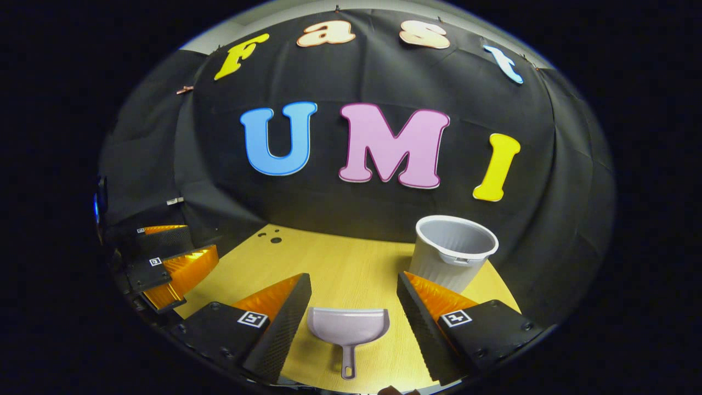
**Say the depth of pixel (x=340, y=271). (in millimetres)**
Roughly 533 millimetres from the viewpoint.

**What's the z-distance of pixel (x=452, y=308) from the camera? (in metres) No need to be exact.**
I'd estimate 0.08 metres.

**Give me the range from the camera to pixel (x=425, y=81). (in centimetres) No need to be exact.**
Roughly 38 centimetres from the viewpoint.

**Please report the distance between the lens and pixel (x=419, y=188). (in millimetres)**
It's about 576 millimetres away.

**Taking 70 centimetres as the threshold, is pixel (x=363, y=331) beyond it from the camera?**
no

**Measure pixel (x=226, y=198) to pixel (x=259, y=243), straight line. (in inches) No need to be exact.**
My estimate is 13 inches.

